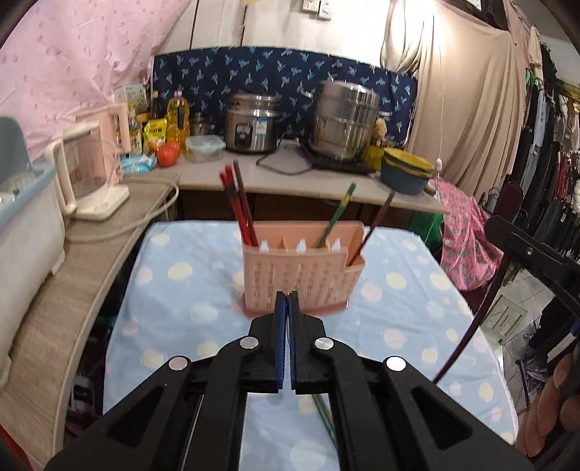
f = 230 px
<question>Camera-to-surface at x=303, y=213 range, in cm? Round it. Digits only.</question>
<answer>89</answer>
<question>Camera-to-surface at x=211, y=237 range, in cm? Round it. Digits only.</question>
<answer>52</answer>
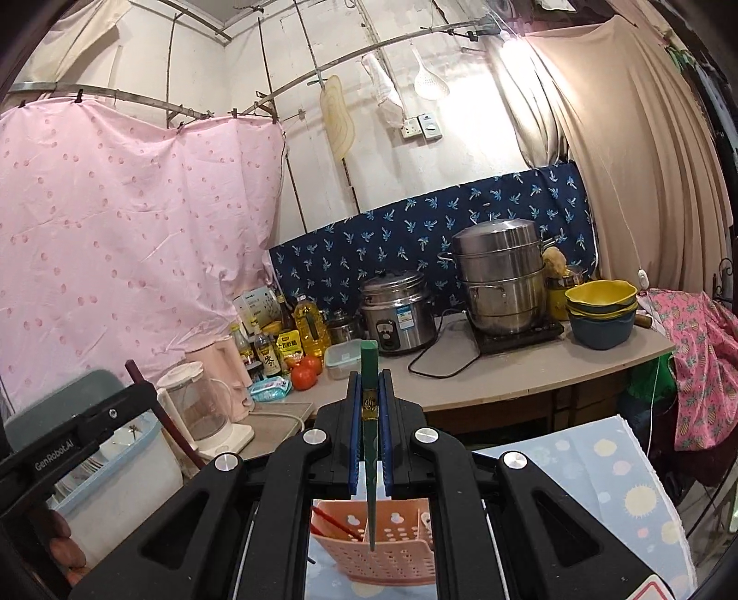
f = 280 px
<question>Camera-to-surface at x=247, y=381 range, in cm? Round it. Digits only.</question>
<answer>73</answer>
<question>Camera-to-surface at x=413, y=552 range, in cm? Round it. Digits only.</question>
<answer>23</answer>
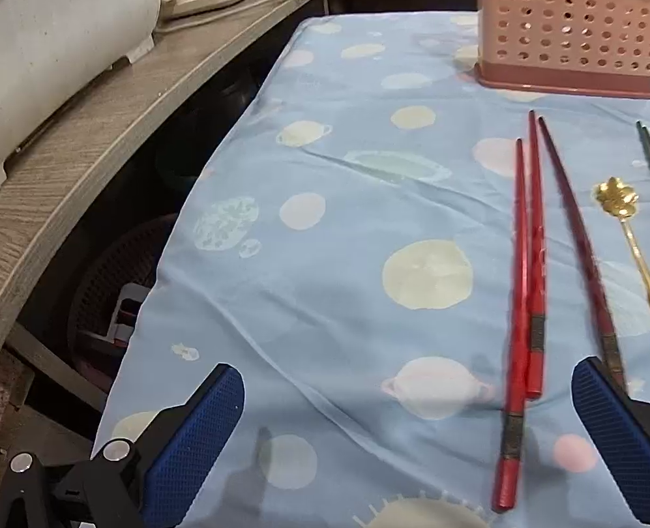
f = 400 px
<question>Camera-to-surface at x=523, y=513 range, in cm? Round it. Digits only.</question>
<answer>12</answer>
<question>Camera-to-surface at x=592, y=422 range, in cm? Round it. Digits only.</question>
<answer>9</answer>
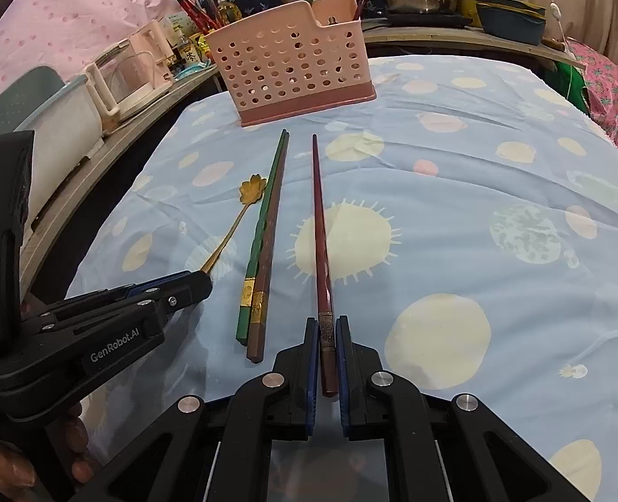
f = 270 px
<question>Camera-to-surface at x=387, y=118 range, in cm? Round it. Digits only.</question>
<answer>25</answer>
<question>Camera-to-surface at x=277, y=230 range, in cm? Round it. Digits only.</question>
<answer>19</answer>
